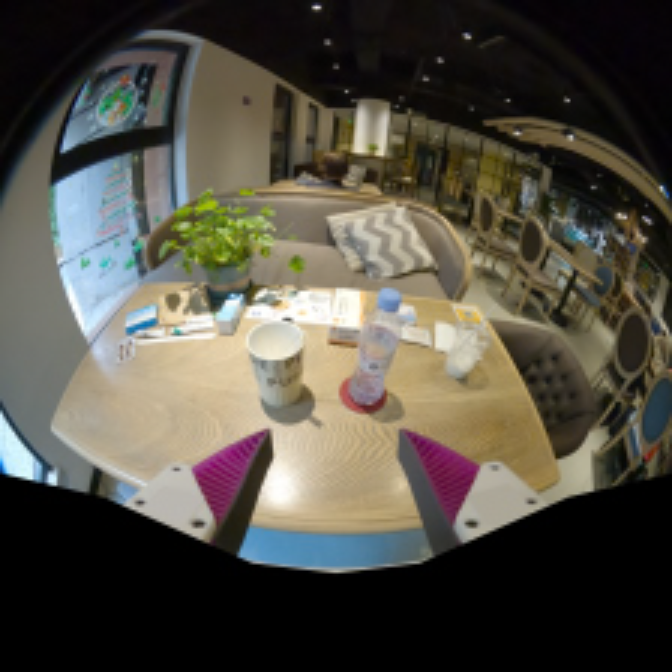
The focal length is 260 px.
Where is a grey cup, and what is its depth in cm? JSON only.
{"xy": [277, 364], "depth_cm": 36.6}
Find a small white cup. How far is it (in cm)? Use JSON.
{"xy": [463, 349], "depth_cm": 49.4}
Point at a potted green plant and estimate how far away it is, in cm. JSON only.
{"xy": [214, 238], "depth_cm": 55.7}
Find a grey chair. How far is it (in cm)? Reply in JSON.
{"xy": [553, 376], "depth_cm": 74.2}
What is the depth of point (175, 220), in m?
1.291
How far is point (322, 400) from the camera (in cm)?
46.9
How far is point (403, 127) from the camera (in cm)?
441.7
